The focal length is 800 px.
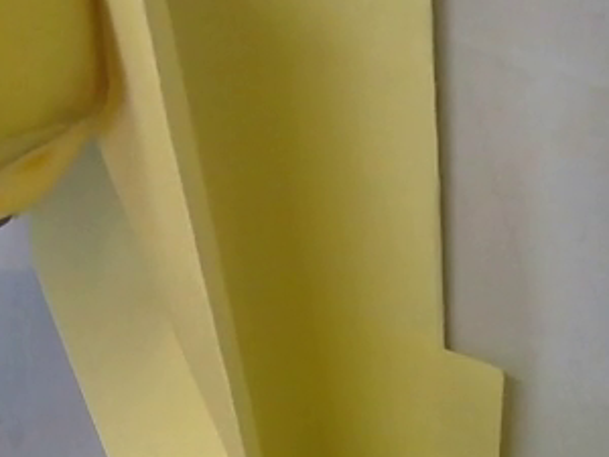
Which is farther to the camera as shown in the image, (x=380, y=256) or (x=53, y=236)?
(x=53, y=236)

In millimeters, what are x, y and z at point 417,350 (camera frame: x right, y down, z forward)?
(11, 12, 77)

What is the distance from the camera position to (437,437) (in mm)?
77

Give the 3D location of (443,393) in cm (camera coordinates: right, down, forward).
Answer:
(1.3, 1.6, 7.5)

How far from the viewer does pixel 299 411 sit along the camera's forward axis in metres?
0.092

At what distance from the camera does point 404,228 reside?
77mm

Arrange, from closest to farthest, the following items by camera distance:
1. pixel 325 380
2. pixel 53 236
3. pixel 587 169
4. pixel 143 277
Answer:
1. pixel 587 169
2. pixel 325 380
3. pixel 143 277
4. pixel 53 236

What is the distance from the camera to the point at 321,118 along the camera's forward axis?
0.085 m

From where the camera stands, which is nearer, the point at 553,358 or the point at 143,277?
the point at 553,358

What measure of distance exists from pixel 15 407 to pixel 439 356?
0.153 metres

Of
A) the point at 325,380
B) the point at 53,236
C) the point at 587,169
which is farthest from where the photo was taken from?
the point at 53,236

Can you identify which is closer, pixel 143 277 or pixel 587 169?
pixel 587 169

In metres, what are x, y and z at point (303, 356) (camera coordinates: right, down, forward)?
(0.000, 0.015, 0.091)

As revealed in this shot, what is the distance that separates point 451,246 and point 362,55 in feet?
0.068

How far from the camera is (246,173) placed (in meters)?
0.092

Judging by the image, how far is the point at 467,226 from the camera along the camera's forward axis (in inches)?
2.87

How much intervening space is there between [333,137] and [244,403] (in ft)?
0.097

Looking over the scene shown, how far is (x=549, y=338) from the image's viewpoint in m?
0.067

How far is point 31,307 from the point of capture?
0.574 ft

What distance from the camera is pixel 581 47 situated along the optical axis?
0.062m

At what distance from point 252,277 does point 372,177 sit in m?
0.021

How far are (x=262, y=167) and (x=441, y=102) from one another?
0.080 feet

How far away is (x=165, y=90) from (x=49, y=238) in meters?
0.086
